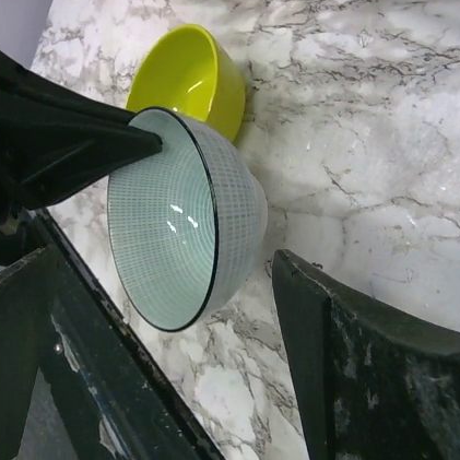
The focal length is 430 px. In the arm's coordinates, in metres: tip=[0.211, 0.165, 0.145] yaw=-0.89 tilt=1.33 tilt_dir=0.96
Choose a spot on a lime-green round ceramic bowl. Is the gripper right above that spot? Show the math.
Lime-green round ceramic bowl: pixel (187, 75)
Going straight down, the gripper lands at: (222, 268)
Offset right in the picture ≈ -0.104 m
Offset up in the picture ≈ 0.183 m
Picture right, in the arm's axes = (cos(yaw), sin(yaw)) = (cos(-0.89), sin(-0.89)) = (0.629, -0.777)
Picture up, in the arm's axes = (-sin(yaw), cos(yaw)) = (0.777, 0.629)
Move = offset right * picture right + offset up * picture up = -0.104 * (0.629, -0.777) + 0.183 * (0.777, 0.629) = (0.077, 0.196) m
New position = tip + move = (0.211, 0.165) + (0.077, 0.196) = (0.288, 0.361) m
Distance to move = sqrt(0.077^2 + 0.196^2) = 0.211 m
Lined up (within 0.02 m)? 0.211 >= 0.02, so no
